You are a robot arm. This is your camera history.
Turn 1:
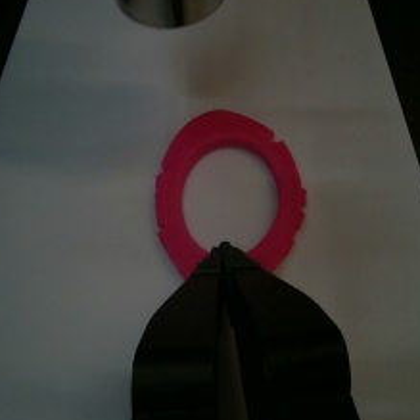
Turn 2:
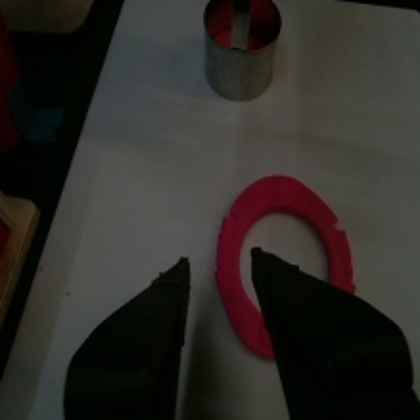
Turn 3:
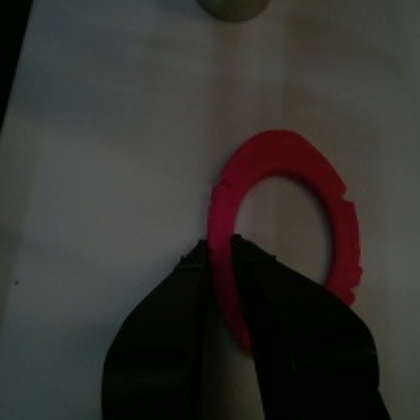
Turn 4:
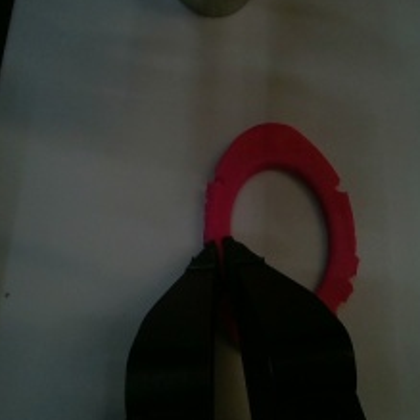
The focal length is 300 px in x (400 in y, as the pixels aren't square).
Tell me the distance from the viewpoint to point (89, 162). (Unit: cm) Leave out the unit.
14.5
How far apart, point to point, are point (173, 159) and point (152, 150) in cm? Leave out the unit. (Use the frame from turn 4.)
1.1
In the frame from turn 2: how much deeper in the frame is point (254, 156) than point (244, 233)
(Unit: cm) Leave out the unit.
3.0
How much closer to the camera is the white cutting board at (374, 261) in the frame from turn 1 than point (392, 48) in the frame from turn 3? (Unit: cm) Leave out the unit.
2.4
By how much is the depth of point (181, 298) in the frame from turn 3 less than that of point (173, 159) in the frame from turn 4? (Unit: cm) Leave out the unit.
5.0
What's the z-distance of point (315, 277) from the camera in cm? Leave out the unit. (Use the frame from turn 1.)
14.5
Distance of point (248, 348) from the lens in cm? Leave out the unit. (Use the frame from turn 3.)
12.6
